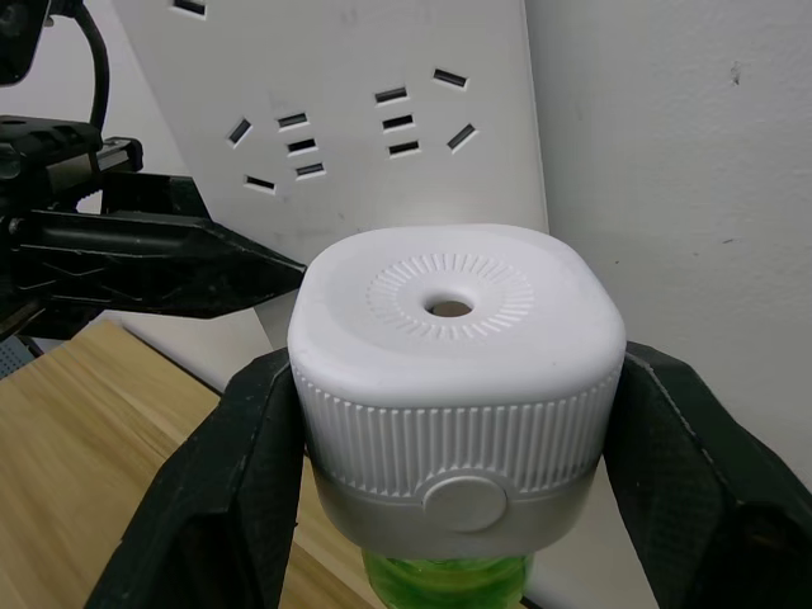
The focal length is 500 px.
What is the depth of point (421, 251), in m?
0.103
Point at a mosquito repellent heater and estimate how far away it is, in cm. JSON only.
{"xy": [456, 379], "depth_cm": 6.8}
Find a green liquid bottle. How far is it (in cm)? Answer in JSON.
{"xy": [438, 577], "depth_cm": 9.5}
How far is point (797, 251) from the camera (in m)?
0.139
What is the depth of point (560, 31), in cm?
13.3
